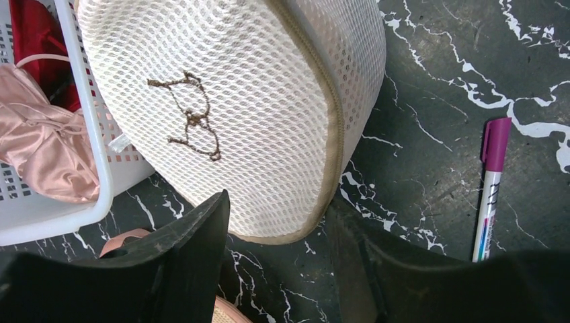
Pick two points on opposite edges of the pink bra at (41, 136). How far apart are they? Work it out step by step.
Real size ≈ 15.9 cm
Edges: (23, 59), (56, 199)
Size in the image = √((56 − 23)² + (199 − 59)²) = 144 px
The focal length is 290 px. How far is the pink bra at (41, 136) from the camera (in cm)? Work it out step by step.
Depth = focal length × real size ÷ size in the image = 290 × 15.9 ÷ 144 = 32.0 cm
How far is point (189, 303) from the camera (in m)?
0.089
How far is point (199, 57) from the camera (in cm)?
12.2
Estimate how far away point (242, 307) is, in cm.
33.7
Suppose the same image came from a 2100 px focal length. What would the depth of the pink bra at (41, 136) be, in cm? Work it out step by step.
Depth = focal length × real size ÷ size in the image = 2100 × 15.9 ÷ 144 = 231.9 cm
